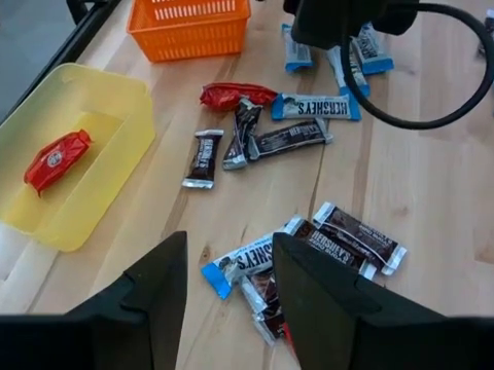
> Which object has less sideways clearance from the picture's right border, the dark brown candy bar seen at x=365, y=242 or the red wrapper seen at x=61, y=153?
the dark brown candy bar
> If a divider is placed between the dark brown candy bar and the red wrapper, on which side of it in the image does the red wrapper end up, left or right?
left
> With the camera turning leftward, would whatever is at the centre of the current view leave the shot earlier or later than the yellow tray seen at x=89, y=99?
earlier
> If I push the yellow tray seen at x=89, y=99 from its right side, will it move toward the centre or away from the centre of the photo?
away from the centre
